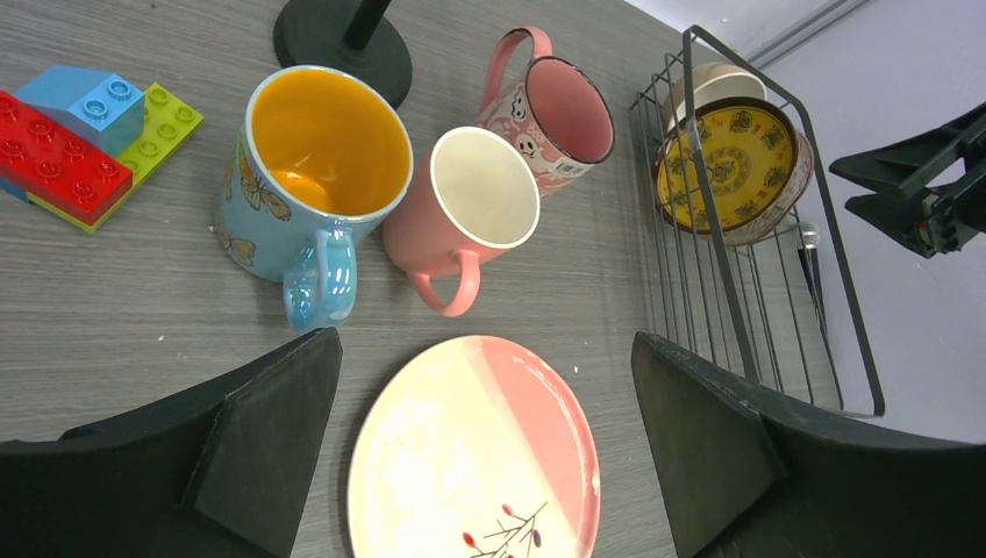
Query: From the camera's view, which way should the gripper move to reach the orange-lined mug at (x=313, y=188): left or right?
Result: Left.
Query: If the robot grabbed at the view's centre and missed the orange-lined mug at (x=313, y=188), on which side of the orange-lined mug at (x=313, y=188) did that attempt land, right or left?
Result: Right.
